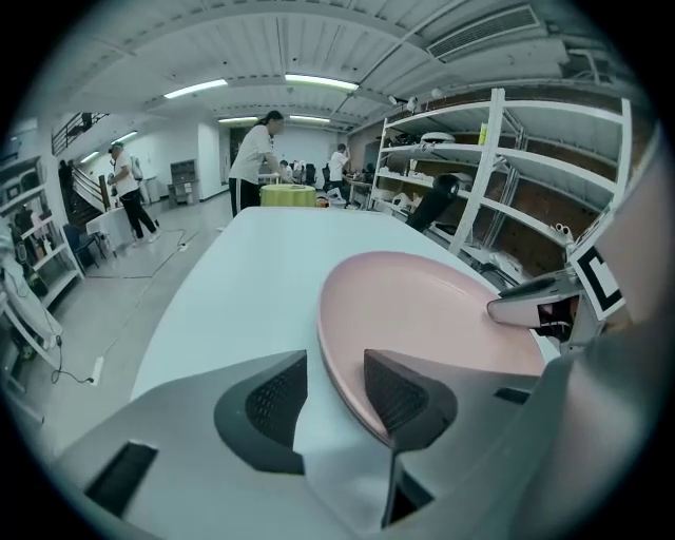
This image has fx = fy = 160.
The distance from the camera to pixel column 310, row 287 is 23.1 cm.
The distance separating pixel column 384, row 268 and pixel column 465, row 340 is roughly 16.1 cm.
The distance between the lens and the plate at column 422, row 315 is 20.1 cm.
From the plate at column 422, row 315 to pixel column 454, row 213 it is 229.4 cm.
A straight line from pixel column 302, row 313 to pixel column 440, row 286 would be 23.0 cm long.
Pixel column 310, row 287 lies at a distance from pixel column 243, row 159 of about 165.6 cm.
